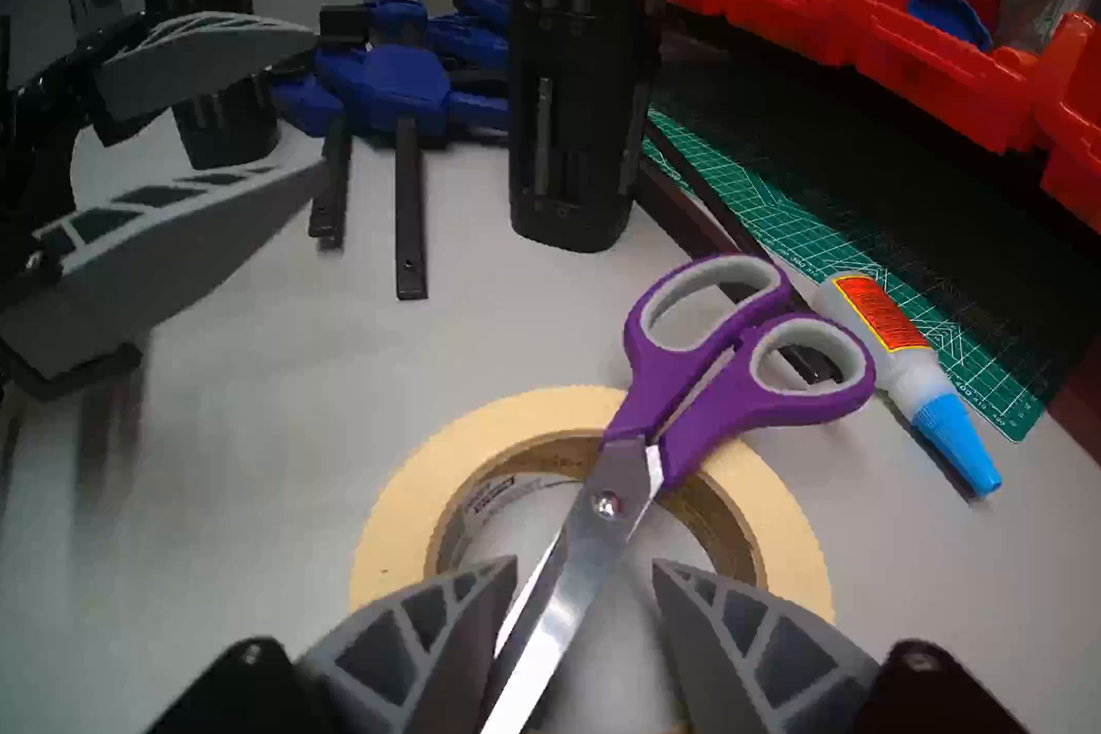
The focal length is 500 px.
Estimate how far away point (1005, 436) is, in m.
0.190
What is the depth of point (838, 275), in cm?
21.1
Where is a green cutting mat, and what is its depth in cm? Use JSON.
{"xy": [859, 230], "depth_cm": 28.4}
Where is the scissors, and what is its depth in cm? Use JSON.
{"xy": [657, 422], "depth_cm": 13.5}
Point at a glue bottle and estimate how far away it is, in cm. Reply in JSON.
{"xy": [916, 379], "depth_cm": 17.9}
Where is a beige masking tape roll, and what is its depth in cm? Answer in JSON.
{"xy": [407, 531], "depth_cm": 11.9}
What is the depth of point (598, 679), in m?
0.124
